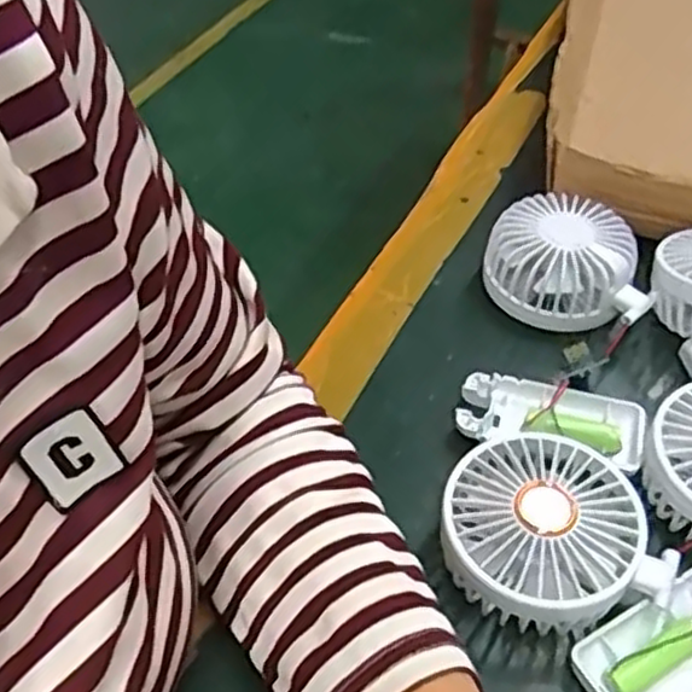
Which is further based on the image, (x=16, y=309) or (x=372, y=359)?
(x=372, y=359)

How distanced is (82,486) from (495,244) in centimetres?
32.9

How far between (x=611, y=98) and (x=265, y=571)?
2.482 feet

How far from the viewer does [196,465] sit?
342 mm

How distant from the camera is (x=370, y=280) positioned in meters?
0.519

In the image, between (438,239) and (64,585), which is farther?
(438,239)

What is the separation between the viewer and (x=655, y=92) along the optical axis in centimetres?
88.7

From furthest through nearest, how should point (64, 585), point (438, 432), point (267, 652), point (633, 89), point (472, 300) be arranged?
point (633, 89), point (472, 300), point (438, 432), point (267, 652), point (64, 585)

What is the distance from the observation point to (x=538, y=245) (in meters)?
0.485

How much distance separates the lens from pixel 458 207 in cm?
57.9

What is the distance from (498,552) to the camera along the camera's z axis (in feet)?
1.216

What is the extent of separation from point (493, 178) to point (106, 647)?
45.7 cm

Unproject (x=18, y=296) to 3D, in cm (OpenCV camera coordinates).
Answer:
(-8.3, -1.3, 21.2)

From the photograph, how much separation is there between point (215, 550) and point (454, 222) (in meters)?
0.312

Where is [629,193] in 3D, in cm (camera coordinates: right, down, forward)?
(17.6, -9.4, 51.2)

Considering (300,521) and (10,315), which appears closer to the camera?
(10,315)

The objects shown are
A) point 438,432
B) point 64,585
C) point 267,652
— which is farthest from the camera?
point 438,432

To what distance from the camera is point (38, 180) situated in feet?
0.680

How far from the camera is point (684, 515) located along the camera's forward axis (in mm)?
382

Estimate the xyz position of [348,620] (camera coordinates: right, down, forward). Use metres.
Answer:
(0.001, 0.097, 0.292)

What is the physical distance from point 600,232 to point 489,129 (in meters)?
0.185

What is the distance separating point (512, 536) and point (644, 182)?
10.03 inches

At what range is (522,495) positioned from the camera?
36.5 centimetres
